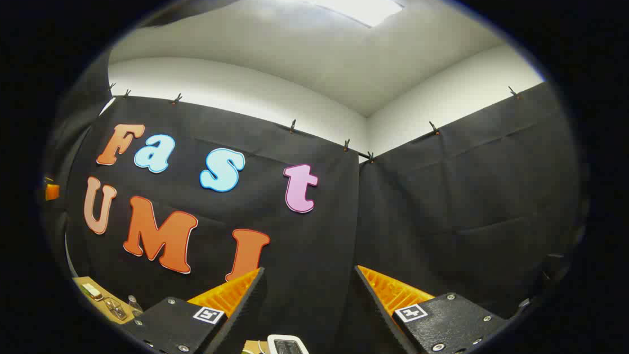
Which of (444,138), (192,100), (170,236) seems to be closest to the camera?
(170,236)

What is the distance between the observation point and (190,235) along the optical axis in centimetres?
54.8

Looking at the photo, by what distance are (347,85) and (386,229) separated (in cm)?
232.7

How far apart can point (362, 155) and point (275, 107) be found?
146.0cm

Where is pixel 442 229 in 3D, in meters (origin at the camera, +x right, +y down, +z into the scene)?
(0.523, 0.229, 0.567)

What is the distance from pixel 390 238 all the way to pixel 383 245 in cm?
5.4

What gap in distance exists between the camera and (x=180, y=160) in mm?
653

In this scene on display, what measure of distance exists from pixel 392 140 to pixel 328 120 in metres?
0.890

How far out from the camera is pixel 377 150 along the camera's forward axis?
2225 mm

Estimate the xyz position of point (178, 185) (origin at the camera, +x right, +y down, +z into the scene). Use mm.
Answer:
(-571, 27, 599)

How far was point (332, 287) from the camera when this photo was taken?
72.9 cm

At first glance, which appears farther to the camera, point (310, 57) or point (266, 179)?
point (310, 57)

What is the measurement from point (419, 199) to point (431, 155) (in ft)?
0.818

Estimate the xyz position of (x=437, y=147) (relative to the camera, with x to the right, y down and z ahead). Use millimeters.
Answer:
(602, -176, 722)

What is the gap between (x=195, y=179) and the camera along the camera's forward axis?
646mm

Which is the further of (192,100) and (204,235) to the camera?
(192,100)

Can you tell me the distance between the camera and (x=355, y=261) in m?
0.825

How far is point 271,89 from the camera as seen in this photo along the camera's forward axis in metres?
2.099

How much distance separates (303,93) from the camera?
230.6 centimetres

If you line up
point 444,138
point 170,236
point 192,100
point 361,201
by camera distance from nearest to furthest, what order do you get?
point 170,236 < point 444,138 < point 361,201 < point 192,100

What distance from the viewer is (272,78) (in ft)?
7.091

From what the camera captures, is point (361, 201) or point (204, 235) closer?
point (204, 235)

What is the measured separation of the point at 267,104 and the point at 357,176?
1.638 meters
